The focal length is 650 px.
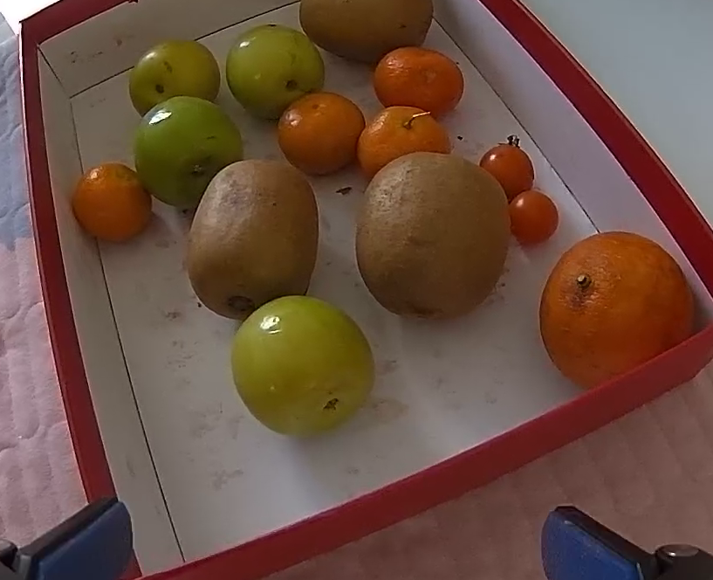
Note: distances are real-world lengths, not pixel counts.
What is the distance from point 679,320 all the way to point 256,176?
0.16m

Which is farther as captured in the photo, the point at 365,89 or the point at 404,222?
the point at 365,89

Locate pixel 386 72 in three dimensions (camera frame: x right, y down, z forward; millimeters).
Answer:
(14, -100, 288)

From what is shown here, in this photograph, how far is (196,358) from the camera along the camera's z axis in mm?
259

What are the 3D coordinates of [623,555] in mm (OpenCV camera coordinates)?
(42, 40, 90)

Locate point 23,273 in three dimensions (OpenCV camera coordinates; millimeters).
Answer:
(-165, -11, 295)

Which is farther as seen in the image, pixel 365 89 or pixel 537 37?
pixel 365 89

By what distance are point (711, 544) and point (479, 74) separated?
0.24 metres

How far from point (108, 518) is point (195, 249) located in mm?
146

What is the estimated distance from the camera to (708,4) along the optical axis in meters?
0.37

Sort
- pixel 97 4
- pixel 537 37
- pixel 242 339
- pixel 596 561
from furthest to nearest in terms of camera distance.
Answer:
pixel 97 4 > pixel 537 37 > pixel 242 339 > pixel 596 561

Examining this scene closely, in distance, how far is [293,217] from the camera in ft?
0.79

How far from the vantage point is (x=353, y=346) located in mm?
216

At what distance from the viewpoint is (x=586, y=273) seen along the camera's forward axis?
0.664 ft

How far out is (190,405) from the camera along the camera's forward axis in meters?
0.25

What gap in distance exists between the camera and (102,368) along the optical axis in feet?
0.76

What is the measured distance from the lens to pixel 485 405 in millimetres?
238

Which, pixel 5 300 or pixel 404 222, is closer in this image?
pixel 404 222

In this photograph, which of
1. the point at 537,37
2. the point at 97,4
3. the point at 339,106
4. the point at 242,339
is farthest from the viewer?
the point at 97,4

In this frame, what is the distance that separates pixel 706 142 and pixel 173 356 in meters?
0.29

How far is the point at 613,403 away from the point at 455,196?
0.09m

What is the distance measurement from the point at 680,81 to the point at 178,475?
13.35 inches

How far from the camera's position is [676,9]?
369 millimetres
